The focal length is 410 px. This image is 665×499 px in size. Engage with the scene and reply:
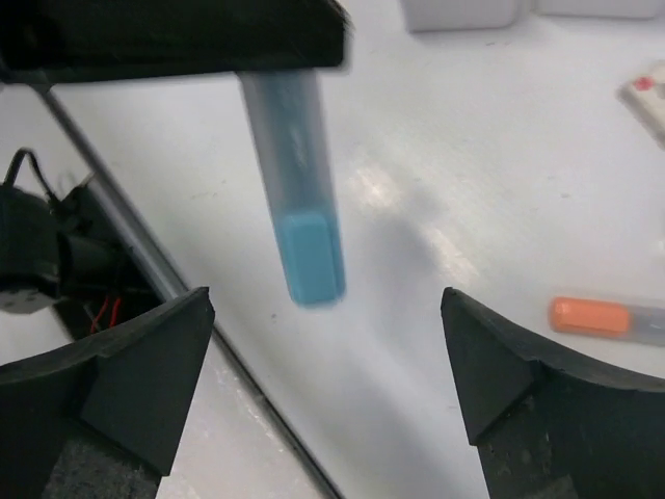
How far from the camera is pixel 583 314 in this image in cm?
27.2

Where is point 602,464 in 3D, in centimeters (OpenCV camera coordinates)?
(4.0, 3.3, 6.1)

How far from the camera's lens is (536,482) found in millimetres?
79

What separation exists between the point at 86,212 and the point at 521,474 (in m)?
0.466

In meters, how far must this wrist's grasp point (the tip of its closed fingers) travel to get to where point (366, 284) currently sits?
0.187

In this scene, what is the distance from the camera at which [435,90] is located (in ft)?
1.126

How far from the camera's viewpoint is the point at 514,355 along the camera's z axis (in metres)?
0.086

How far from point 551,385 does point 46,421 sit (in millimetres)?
87

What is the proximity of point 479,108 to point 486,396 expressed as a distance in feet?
0.925

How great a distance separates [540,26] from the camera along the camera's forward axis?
1.070ft

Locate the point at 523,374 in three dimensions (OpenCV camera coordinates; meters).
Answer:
(0.037, 0.026, 0.083)

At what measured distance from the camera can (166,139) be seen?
420 millimetres

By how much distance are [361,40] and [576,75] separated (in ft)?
0.602

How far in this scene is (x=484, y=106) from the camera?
0.329 m

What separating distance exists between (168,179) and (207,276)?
0.367ft

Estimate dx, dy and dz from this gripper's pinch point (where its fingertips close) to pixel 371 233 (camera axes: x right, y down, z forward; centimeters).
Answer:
(3.0, -3.0, 19.0)

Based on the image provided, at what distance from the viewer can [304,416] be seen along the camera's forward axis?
33.1 cm

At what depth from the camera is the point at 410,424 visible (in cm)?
30.6

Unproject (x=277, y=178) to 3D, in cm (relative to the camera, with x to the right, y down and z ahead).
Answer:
(-2.0, -2.2, 13.1)

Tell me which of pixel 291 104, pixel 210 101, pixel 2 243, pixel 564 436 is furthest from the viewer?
pixel 210 101

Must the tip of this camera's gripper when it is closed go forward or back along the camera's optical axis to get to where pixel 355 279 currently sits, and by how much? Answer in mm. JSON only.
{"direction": "forward", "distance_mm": 188}

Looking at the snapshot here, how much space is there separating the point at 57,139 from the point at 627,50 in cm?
56.6

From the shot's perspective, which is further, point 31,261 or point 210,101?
point 210,101

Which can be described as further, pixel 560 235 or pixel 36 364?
pixel 560 235

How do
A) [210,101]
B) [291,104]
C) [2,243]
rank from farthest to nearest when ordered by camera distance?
[210,101]
[2,243]
[291,104]

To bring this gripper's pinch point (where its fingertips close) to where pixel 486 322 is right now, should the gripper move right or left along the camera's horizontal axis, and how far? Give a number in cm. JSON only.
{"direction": "right", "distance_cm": 4.4}
